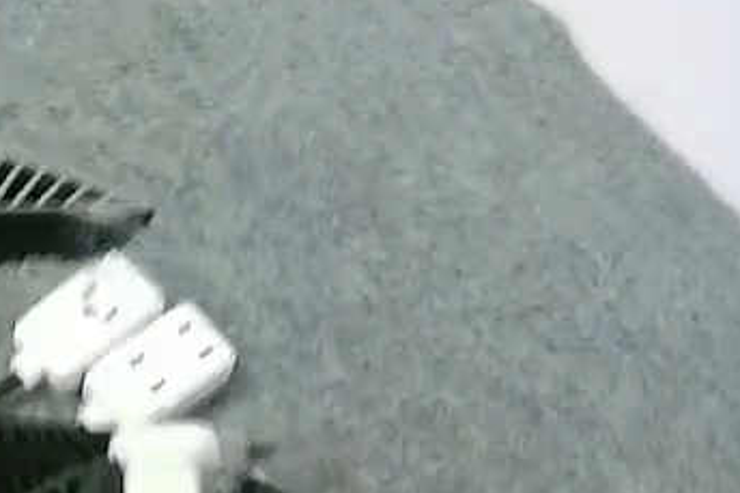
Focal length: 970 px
How long is the white plug @ (106, 302) at its longest point?
a) 5.6 cm
b) 1.3 cm
c) 3.5 cm
d) 2.1 cm
a

